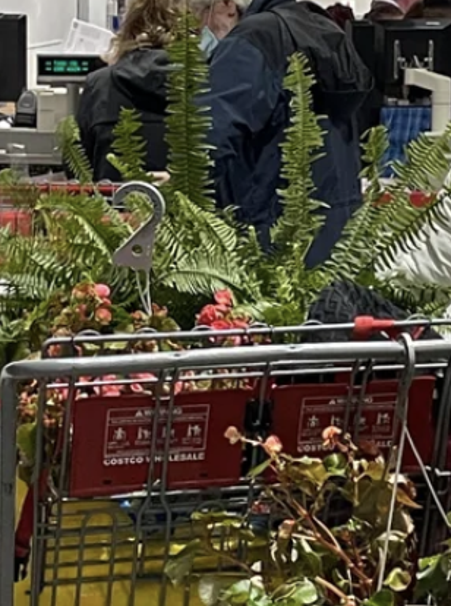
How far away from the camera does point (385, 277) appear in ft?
8.08

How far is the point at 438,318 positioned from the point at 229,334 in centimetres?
34

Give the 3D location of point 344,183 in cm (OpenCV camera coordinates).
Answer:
(27, -27, 393)

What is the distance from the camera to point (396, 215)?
2439 mm

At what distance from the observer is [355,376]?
2175mm

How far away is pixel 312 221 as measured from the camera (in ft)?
8.09

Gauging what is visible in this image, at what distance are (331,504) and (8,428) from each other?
43cm

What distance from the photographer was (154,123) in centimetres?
481

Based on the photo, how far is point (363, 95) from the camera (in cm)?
407

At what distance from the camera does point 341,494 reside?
2165 millimetres

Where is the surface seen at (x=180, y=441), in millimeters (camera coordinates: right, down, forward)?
(-54, 169, 2126)

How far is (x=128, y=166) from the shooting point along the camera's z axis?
8.17 ft

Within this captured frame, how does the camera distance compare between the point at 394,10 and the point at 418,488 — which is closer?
the point at 418,488

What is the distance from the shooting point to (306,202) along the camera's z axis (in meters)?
2.46

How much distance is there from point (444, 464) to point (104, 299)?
495 millimetres

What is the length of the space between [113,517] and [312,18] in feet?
6.66

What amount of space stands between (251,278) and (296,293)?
0.07 meters

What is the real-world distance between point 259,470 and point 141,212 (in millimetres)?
505

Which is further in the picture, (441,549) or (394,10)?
(394,10)

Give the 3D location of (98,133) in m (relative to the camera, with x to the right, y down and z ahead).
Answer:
(-0.35, -0.47, 4.81)

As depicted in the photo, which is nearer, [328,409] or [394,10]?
[328,409]
